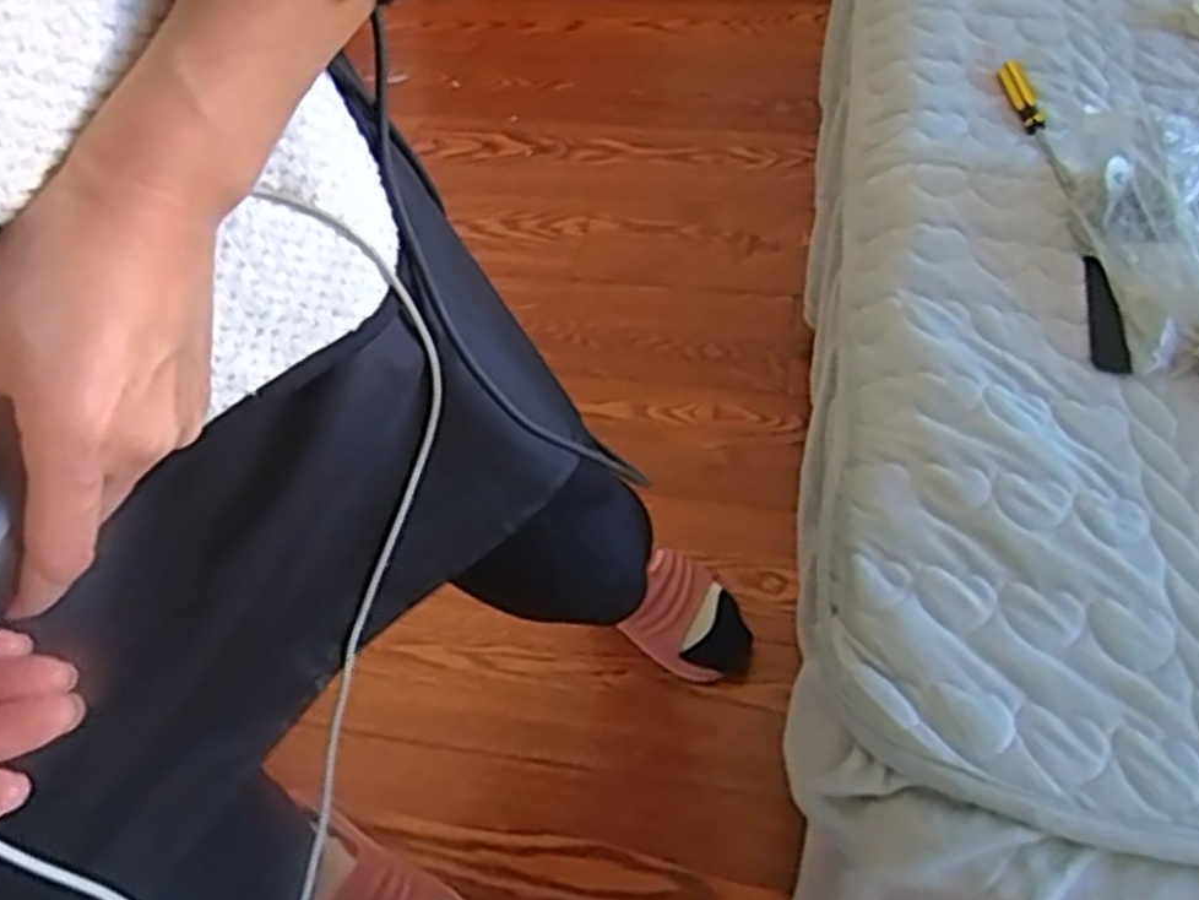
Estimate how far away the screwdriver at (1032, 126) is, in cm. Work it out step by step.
Edge pixels: (1005, 62), (1071, 194)
Physical span parallel to the image plane ≈ 11.3 cm
Span in the image = √((1071 − 1005)² + (194 − 62)²) = 148 px
Focal length ≈ 960 px
Distance = focal length × physical span / span in the image = 960 × 11.3 / 148 = 73.3 cm
